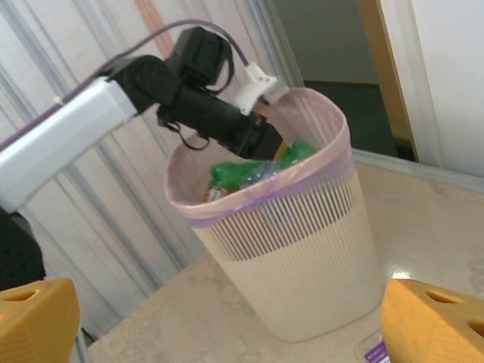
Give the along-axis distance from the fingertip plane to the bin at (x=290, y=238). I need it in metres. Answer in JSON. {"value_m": 0.286}
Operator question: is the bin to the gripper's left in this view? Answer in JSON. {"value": false}
